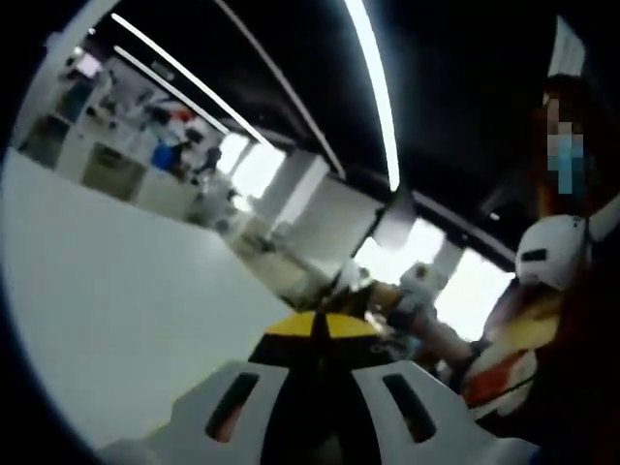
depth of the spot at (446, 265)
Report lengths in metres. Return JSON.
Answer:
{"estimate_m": 3.91}
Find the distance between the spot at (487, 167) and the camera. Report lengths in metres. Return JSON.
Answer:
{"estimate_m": 2.07}
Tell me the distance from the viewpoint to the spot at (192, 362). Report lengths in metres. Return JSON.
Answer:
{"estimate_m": 0.34}
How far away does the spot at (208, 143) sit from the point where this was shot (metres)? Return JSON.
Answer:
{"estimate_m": 5.33}
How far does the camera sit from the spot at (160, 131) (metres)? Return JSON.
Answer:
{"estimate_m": 3.93}
